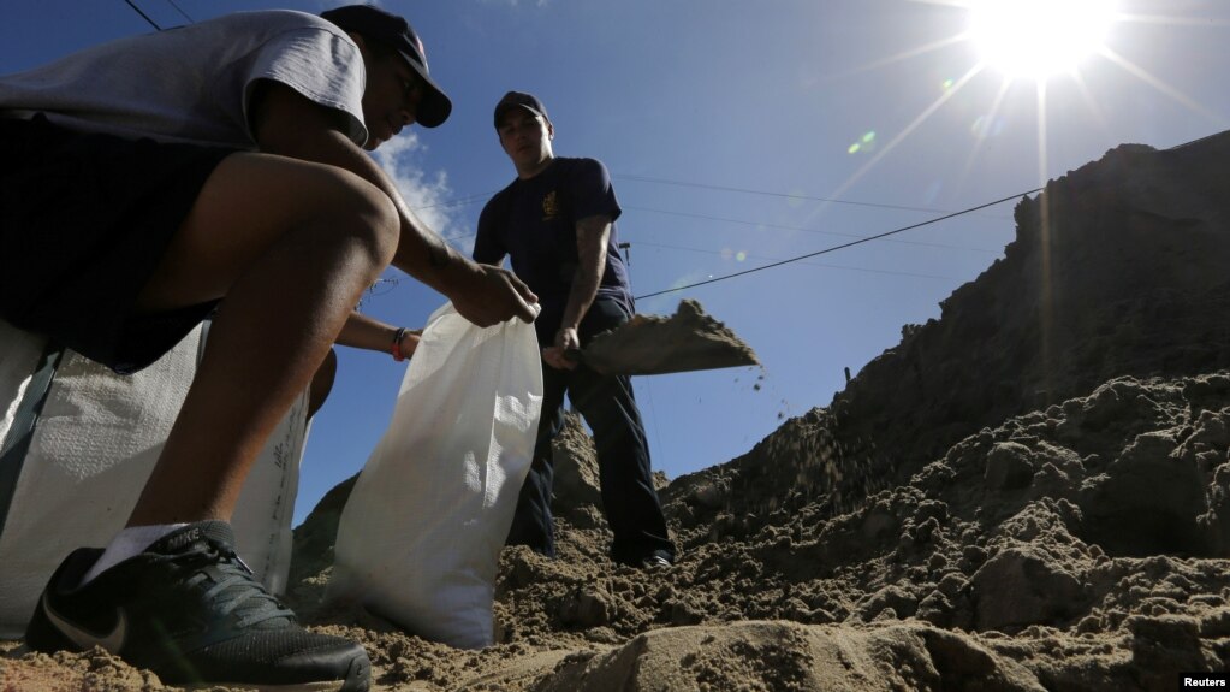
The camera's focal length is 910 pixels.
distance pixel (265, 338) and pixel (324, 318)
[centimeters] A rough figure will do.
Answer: 7 centimeters.
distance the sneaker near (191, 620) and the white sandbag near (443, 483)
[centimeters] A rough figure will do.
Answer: 72 centimeters.
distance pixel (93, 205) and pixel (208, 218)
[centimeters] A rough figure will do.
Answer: 13 centimeters.
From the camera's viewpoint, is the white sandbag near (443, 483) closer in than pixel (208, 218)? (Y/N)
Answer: N.
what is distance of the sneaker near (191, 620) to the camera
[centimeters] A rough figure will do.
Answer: 90 centimeters.
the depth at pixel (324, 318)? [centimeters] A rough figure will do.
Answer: 100 centimeters.
